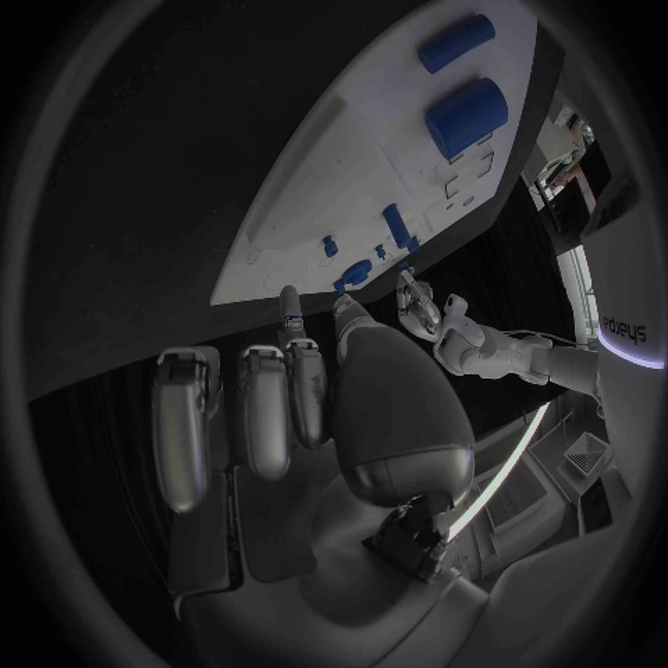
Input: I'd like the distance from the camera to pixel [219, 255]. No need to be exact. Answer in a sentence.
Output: The camera's distance to pixel [219, 255] comes out to 152 mm.
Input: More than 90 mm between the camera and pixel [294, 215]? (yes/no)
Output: yes
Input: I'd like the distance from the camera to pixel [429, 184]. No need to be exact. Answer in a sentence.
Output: Looking through the camera, pixel [429, 184] is about 179 mm away.
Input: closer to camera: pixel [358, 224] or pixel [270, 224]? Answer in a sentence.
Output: Checking pixel [358, 224] against pixel [270, 224], the one with less depth is pixel [270, 224].
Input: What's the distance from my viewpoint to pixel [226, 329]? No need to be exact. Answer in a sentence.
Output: In camera coordinates, pixel [226, 329] has a depth of 306 mm.
